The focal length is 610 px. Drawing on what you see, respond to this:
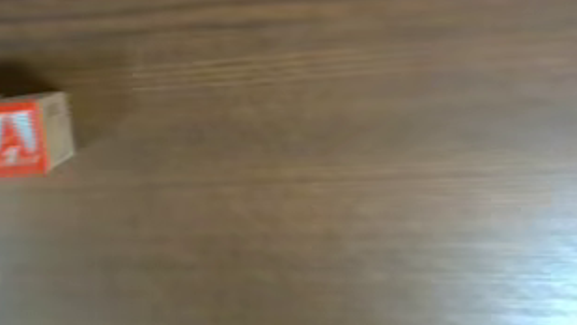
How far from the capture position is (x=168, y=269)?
10.91 inches

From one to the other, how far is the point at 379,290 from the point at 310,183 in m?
0.06

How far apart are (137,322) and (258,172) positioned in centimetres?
9.7

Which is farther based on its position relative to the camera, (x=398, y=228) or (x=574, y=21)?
(x=398, y=228)

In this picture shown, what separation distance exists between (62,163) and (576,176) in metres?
0.21

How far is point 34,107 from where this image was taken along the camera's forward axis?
23.1cm

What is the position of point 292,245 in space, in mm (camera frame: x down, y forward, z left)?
(37, 271, -1)

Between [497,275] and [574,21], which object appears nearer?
[574,21]

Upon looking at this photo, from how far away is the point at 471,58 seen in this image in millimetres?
250

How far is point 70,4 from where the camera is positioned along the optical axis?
0.25 m

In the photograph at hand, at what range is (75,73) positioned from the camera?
0.26 metres

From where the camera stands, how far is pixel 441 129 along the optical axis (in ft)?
0.84

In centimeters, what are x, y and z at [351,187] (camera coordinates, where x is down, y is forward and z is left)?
(1.1, 26.4, -2.6)

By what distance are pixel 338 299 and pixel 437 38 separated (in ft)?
0.39

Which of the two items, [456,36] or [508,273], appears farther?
[508,273]

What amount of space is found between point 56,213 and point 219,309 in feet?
0.29

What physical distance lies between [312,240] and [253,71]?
3.06 inches

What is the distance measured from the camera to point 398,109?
0.838ft

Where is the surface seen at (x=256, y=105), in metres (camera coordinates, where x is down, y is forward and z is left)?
(-0.024, 0.256, 0.014)

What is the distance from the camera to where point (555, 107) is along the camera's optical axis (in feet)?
0.83

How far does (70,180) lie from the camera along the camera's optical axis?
26.7 cm
